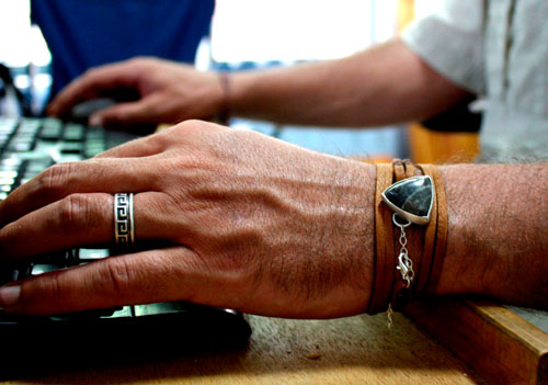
[request] Tell me the distance between the camera and the fossil agate stone. Measure in mm.
[reply] 336 millimetres
[request] Judging from the image, how far is the leather cord located at <383, 245> from the silver ring located at <124, 219>, in mm?
[reply] 104 millimetres
[request] Report the depth value at the silver bezel setting. Measure in mm.
[reply] 333 millimetres
[request] How much distance lies between the fossil agate stone located at <411, 197> and the silver chain located at <402, 261>, point to point, in mm?
[reply] 27 millimetres
[request] What's the length of the vector from pixel <173, 273> to the leather bracelet located at <417, 237>, in mm?
[reply] 100 millimetres
[request] What distance separates pixel <316, 260> from the camera, in mm?
[reply] 332 millimetres
